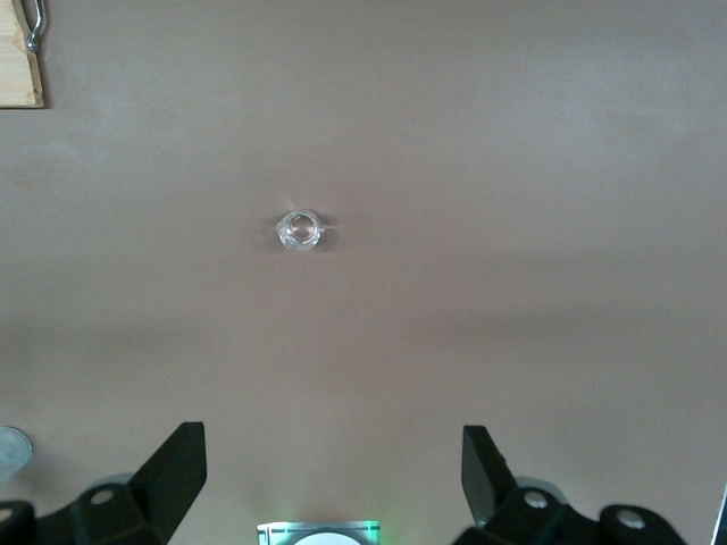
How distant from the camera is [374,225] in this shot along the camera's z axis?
1.928 feet

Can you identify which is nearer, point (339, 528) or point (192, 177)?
point (192, 177)

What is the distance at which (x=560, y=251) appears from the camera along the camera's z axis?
609 millimetres

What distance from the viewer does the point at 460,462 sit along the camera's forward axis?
0.69m

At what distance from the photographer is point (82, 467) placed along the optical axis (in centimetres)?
66.3

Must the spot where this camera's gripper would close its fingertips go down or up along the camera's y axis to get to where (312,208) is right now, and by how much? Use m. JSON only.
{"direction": "up", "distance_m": 0.147}

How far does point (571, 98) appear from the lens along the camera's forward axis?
55.7cm

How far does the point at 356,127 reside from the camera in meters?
0.56

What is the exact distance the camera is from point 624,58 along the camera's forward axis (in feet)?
1.80

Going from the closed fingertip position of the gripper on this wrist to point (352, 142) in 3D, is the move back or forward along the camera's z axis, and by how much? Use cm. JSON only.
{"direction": "forward", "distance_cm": 39.5}

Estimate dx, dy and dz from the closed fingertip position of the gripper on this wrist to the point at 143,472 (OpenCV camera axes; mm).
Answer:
(-48, -7, -48)

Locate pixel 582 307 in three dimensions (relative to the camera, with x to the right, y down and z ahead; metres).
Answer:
(0.311, 0.047, 0.631)

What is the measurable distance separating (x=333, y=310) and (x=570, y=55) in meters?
0.45

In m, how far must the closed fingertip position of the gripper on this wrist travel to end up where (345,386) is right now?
0.50

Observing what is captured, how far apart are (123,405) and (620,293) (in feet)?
2.44

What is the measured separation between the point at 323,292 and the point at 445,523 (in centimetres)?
44.6

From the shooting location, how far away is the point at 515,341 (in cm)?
64.0

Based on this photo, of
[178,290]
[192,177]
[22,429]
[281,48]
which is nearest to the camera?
[281,48]

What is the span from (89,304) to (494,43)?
0.63 metres

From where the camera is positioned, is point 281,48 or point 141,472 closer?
point 141,472

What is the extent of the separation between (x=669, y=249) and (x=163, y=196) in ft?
2.29

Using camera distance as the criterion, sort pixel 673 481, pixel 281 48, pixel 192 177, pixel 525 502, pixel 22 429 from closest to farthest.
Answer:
pixel 525 502 → pixel 281 48 → pixel 192 177 → pixel 22 429 → pixel 673 481

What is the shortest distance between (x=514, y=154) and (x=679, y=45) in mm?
241

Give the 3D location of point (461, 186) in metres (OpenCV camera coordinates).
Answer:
(0.126, -0.116, 0.580)

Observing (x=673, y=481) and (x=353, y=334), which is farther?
(x=673, y=481)

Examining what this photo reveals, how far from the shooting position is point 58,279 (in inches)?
23.19

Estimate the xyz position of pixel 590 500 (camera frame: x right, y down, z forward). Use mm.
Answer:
(370, 374, 720)
